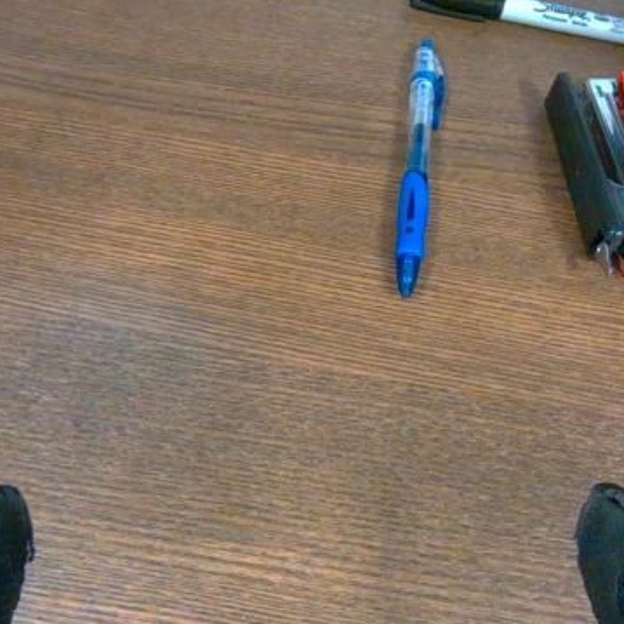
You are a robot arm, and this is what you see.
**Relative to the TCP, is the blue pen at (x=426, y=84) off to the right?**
yes

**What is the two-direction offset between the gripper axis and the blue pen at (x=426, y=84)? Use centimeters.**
5.3 cm to the right, then 5.3 cm up

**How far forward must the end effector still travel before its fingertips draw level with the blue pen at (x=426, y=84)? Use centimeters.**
20.5 cm

